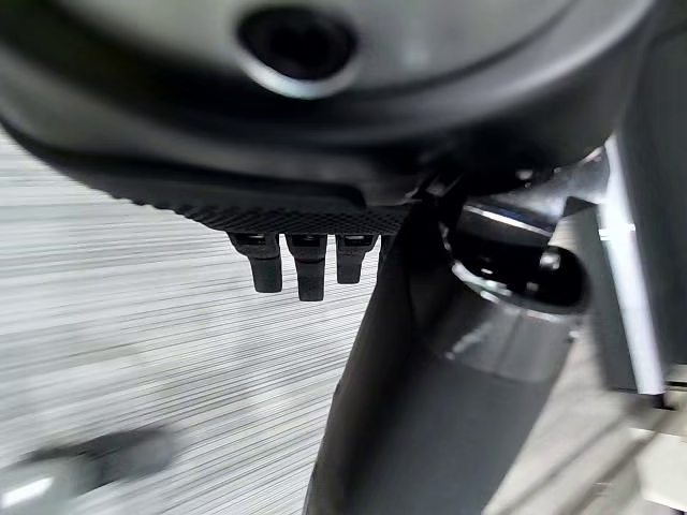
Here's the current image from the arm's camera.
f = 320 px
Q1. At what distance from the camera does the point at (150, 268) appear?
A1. 524 millimeters

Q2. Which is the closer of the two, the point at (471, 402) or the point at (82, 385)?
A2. the point at (471, 402)

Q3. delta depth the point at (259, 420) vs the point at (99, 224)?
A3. 77 millimeters

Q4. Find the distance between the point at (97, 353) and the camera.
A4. 485 millimeters

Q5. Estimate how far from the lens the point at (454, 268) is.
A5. 69 millimeters

